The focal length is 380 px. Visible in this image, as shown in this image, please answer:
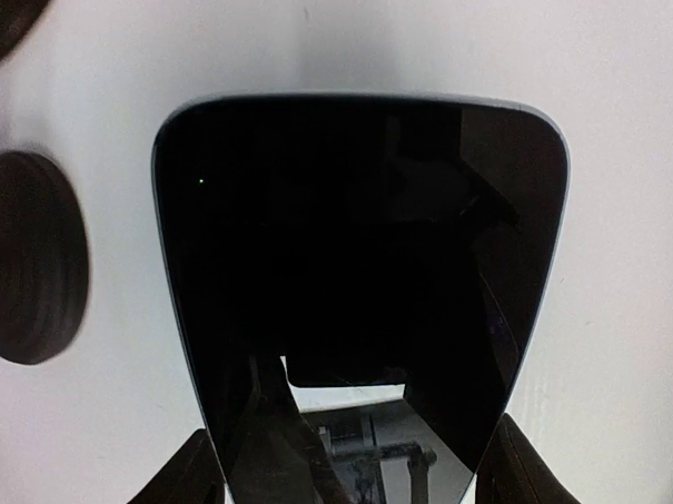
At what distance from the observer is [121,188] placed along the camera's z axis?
0.504 feet

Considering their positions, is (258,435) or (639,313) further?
(639,313)

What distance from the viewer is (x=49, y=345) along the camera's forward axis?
0.158 m

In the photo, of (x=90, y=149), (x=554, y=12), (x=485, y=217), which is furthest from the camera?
(x=90, y=149)

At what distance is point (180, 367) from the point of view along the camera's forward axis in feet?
0.518

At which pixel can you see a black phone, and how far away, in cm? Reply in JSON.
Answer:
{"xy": [353, 244], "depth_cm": 6.4}

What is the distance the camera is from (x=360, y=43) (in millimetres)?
140

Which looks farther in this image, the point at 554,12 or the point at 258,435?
the point at 554,12

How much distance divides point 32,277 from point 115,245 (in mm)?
55

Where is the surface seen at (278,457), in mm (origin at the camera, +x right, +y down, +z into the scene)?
(-14, 51, 85)

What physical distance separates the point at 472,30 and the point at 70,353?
0.811ft

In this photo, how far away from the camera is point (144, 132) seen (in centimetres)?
15.1

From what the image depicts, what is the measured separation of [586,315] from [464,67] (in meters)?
0.118

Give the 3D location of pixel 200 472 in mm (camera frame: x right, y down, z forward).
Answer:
(-31, 50, 73)

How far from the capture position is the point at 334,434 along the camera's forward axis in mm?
83

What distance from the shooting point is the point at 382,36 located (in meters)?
0.139

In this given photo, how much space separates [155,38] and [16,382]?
0.216 m

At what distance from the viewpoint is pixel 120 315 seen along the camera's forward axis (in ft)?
0.520
